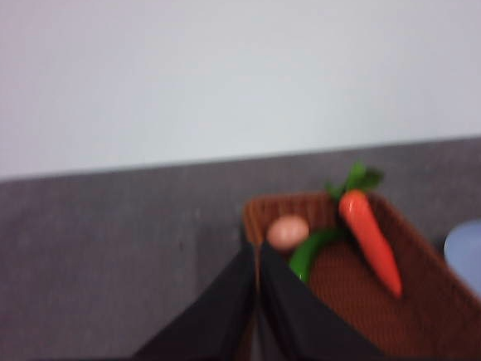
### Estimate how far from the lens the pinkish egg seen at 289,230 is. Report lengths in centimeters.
47.4 centimeters

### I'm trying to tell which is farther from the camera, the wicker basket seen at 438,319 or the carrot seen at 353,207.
The carrot

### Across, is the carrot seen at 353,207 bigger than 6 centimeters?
No

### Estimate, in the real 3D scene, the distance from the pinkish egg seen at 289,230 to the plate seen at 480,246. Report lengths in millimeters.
260 millimeters

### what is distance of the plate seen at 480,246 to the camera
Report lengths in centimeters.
50.5 centimeters

